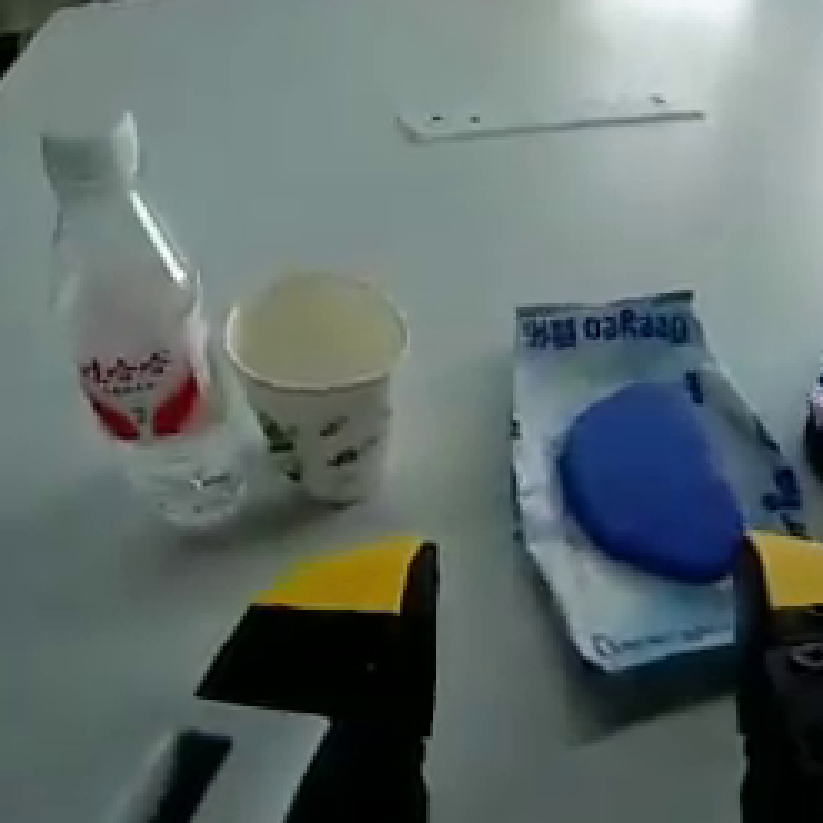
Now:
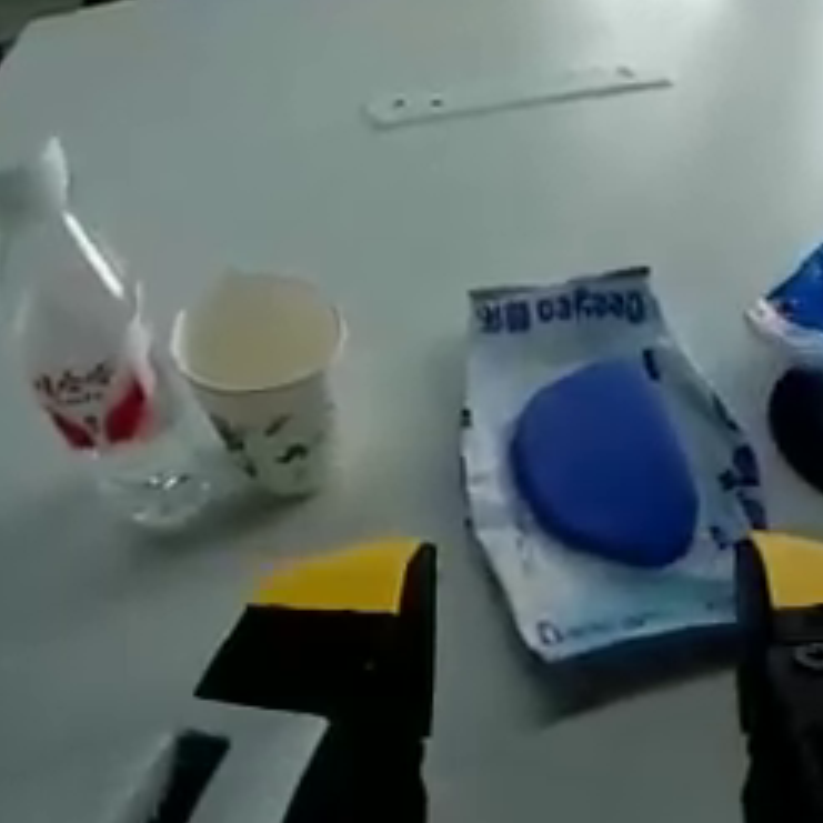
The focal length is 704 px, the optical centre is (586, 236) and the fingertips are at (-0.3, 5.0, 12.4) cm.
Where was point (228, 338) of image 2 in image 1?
[288, 335]
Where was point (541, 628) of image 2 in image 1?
[596, 640]
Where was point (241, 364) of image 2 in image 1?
[302, 363]
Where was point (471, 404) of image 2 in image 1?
[520, 417]
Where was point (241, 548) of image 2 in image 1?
[276, 550]
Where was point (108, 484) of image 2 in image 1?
[141, 480]
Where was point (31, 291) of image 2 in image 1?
[80, 273]
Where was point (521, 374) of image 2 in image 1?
[568, 390]
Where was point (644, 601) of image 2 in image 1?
[698, 617]
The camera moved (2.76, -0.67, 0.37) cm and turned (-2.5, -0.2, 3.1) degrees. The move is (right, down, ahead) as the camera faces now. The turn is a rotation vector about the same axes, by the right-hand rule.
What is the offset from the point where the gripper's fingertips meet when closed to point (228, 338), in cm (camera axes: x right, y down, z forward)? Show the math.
In image 1: (288, 335)
Lens distortion: too large to triangulate
Depth: about 26.0 cm
Right of the camera: about -14.7 cm
Down from the camera: about 4.2 cm
Offset = (right, down, depth) - fingertips = (-14.7, 4.2, 26.0) - (-0.3, 5.0, 12.4) = (-14.4, -0.8, 13.6) cm
Would closing now pinch that exact spot? no
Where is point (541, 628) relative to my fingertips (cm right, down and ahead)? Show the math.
In image 1: (596, 640)
Lens distortion: too large to triangulate
Depth: about 22.4 cm
Right of the camera: about -1.6 cm
Down from the camera: about 14.0 cm
Offset = (right, down, depth) - fingertips = (-1.6, 14.0, 22.4) - (-0.3, 5.0, 12.4) = (-1.3, 9.0, 10.0) cm
Would closing now pinch that exact spot? no
